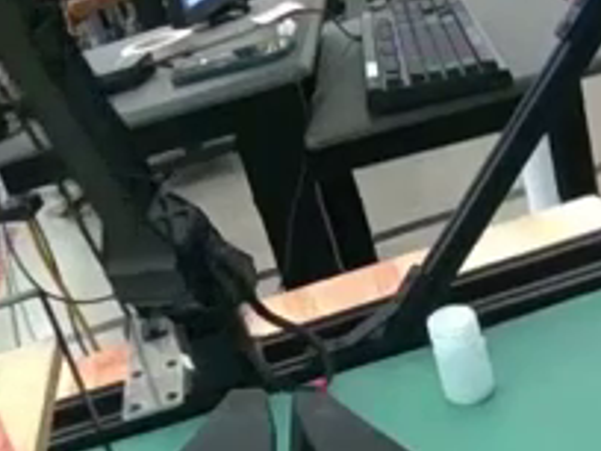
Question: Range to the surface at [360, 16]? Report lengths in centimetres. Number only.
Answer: 143.8

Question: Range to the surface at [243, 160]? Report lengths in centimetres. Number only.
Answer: 113.2

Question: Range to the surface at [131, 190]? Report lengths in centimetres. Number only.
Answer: 63.0

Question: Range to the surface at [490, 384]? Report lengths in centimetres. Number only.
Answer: 66.1

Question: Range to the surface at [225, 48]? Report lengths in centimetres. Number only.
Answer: 125.2

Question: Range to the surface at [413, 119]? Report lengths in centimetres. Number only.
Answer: 106.7

